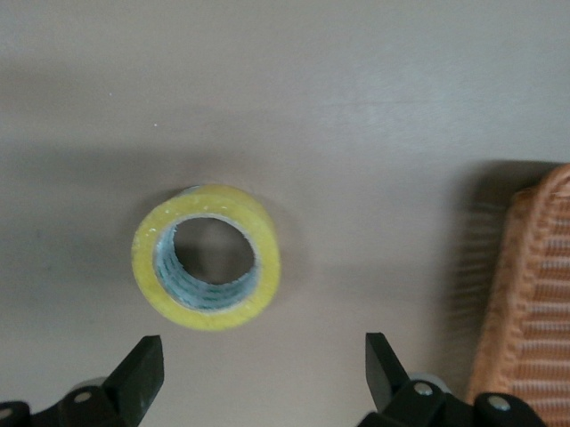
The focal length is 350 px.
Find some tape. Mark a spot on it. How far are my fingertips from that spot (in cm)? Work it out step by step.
Where the fingertips would meet: at (264, 340), depth ≈ 16.4 cm
Tape: at (197, 304), depth ≈ 26.5 cm
Ahead = object depth − fingertip depth = 26.5 − 16.4 = 10.1 cm
Right of the fingertips ≈ -5.8 cm
Down from the fingertips ≈ 0.9 cm
Total distance = √(ahead² + right² + down²) = √(10.1² + (-5.8)² + 0.9²) = 11.7 cm
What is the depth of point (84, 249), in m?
0.291
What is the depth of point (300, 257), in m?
0.303
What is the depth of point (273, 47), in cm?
26.4
